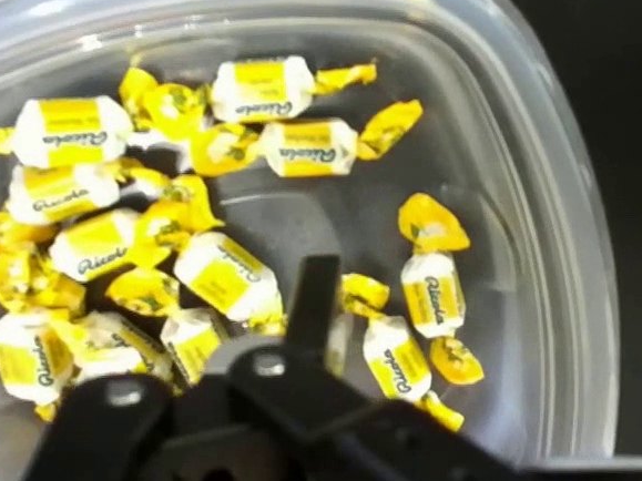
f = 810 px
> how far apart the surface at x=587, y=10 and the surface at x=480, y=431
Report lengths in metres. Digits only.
0.125
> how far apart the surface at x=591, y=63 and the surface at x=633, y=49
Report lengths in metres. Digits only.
0.012
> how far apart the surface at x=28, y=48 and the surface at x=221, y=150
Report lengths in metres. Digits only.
0.055
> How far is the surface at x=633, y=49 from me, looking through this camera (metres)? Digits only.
0.215
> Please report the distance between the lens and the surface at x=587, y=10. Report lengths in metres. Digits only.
0.212
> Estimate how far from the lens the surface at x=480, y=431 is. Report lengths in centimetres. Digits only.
23.9
